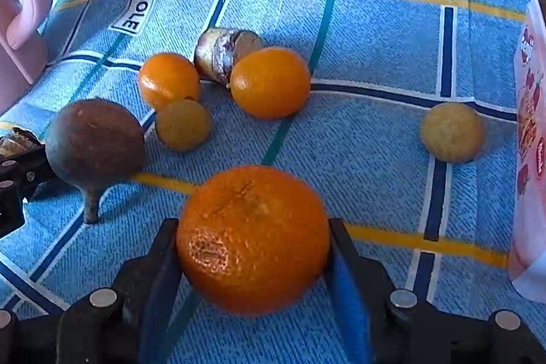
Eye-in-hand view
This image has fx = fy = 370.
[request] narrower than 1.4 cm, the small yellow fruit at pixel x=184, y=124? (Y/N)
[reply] N
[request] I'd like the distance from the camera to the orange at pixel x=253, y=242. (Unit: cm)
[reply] Measured from the camera, the orange at pixel x=253, y=242 is 9.3 cm away.
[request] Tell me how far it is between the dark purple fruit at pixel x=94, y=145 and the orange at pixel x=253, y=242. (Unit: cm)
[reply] The actual distance between the dark purple fruit at pixel x=94, y=145 and the orange at pixel x=253, y=242 is close to 8.7 cm.
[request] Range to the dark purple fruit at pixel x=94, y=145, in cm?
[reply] The dark purple fruit at pixel x=94, y=145 has a depth from the camera of 14.5 cm.
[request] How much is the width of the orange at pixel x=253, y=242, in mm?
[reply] From the image, the width of the orange at pixel x=253, y=242 is estimated at 43 mm.
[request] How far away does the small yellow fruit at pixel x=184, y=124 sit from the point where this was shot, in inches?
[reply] The distance between the lens and the small yellow fruit at pixel x=184, y=124 is 7.0 in.
